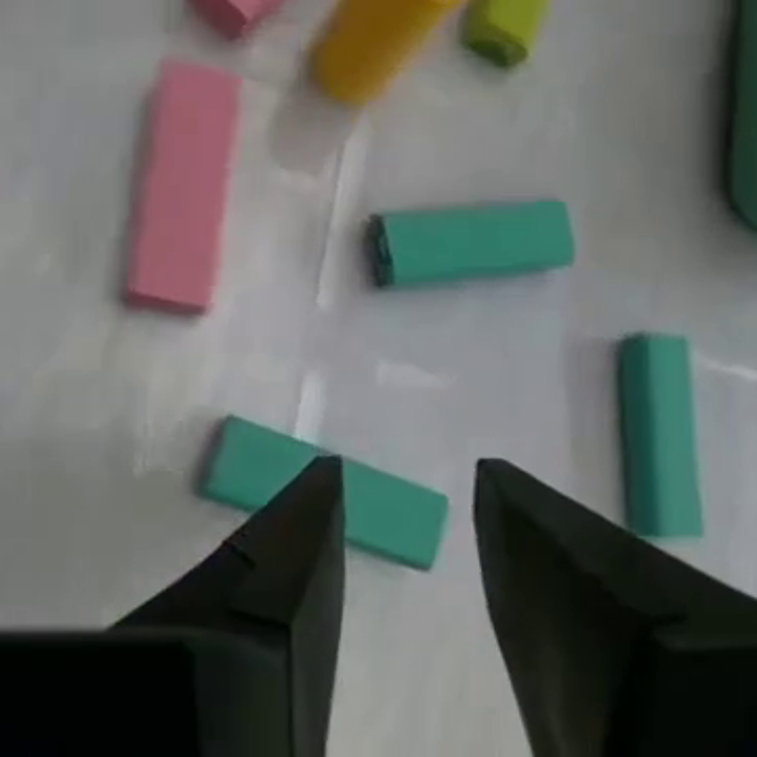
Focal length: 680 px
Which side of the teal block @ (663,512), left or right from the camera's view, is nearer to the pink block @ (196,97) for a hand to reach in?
left
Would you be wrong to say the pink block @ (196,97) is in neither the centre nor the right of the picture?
no
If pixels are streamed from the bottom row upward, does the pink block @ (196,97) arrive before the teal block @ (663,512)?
no
